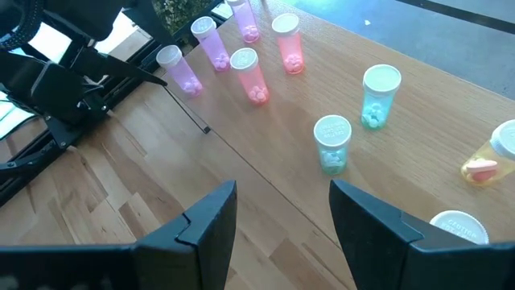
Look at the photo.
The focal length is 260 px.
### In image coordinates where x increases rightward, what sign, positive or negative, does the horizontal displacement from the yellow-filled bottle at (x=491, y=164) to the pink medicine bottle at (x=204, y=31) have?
Negative.

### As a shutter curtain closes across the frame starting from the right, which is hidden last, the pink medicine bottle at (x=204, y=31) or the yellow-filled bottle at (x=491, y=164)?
The pink medicine bottle.

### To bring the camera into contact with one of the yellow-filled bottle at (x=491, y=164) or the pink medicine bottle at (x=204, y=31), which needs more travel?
The pink medicine bottle.

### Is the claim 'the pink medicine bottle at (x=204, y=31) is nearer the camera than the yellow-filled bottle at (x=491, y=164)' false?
Yes.

